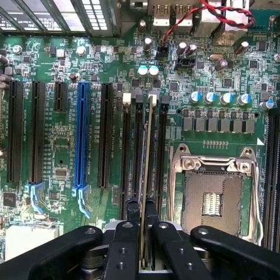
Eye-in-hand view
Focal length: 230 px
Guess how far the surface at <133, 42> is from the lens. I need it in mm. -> The surface at <133, 42> sits 203 millimetres from the camera.
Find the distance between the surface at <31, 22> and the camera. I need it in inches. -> Along the camera's viewing axis, the surface at <31, 22> is 7 inches out.
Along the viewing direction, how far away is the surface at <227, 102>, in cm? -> Measured from the camera, the surface at <227, 102> is 20 centimetres away.
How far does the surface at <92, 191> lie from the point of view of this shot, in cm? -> The z-distance from the camera to the surface at <92, 191> is 20 centimetres.
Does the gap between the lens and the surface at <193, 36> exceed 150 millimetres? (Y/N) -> Y
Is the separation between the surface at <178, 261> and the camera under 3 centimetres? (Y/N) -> N
